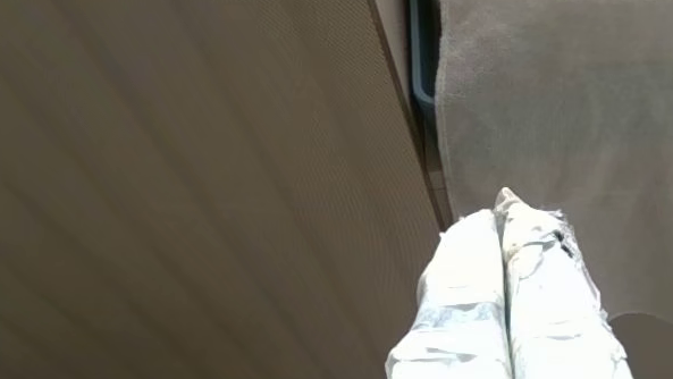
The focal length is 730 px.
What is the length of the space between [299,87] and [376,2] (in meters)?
0.050

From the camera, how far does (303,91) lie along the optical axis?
1.088 ft

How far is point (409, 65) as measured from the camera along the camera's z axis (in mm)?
372

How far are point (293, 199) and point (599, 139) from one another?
0.539ft

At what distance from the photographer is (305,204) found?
394 mm

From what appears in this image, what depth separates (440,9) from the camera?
0.391 meters

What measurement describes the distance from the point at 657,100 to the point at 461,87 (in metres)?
0.099

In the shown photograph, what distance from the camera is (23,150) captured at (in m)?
0.374

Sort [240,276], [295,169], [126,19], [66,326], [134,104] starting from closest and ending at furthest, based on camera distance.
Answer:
1. [126,19]
2. [134,104]
3. [295,169]
4. [240,276]
5. [66,326]

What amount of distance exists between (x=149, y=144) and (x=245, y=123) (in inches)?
1.98

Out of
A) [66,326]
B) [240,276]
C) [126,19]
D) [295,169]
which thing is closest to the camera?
[126,19]

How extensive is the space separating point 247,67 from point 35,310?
26.7cm

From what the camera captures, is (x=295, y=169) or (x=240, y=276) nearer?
(x=295, y=169)

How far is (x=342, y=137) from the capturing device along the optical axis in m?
0.353

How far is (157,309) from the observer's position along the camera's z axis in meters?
0.487

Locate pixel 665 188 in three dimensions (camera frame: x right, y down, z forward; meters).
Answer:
(0.185, -0.001, 0.391)

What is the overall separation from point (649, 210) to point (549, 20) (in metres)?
0.136

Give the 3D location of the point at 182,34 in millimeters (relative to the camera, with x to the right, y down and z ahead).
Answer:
(-61, -61, 312)

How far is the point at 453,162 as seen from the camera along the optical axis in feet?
1.278

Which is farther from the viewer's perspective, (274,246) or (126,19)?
(274,246)

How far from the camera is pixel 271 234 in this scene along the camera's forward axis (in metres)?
0.417

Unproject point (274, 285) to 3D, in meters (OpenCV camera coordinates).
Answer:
(-0.038, 0.060, 0.458)

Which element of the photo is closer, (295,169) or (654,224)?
(295,169)
